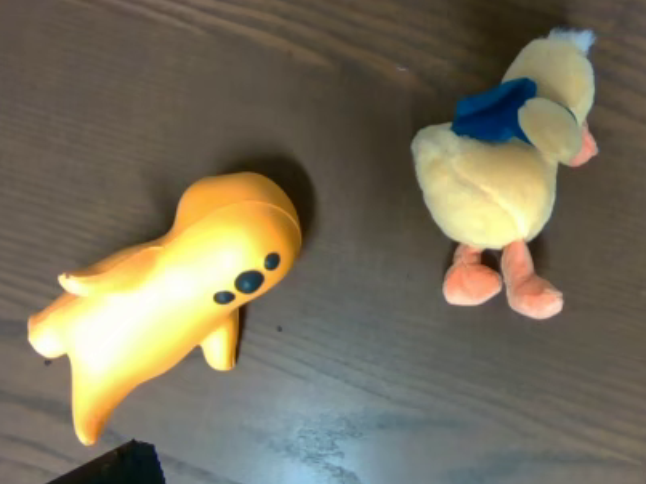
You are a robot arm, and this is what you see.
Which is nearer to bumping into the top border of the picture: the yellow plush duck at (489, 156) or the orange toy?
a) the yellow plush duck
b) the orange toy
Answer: a
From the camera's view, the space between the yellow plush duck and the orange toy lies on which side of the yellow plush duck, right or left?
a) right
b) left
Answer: b
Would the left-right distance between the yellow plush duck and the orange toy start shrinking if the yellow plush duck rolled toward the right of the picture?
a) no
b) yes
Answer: a
